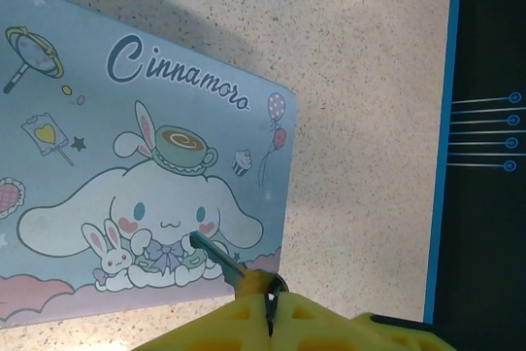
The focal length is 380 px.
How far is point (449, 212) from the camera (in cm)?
65.2
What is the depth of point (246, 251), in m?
0.22
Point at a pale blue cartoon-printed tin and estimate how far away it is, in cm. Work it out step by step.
Pixel: (109, 142)
Opposite edges: (125, 25), (125, 308)
Apparent span = 308 - 25 = 283 px
True span ≈ 12.7 cm
Depth = focal length * true span / apparent span = 380 * 12.7 / 283 = 17.1 cm
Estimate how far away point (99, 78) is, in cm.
15.8
